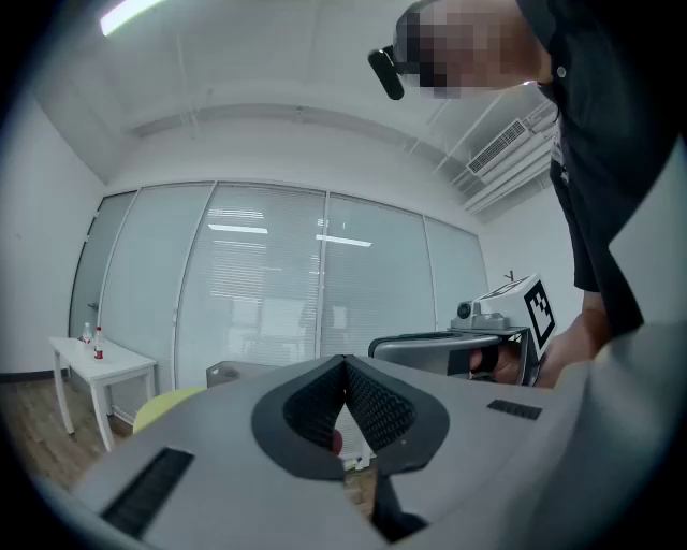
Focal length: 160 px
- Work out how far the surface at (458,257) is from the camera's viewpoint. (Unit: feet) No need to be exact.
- about 6 feet
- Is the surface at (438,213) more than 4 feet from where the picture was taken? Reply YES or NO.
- YES
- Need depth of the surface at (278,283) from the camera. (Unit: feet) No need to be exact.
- about 4 feet
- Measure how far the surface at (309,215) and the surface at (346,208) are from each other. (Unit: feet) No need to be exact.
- about 1 foot
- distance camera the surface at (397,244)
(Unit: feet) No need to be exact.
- about 5 feet
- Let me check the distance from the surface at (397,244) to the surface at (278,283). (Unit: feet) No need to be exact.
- about 4 feet
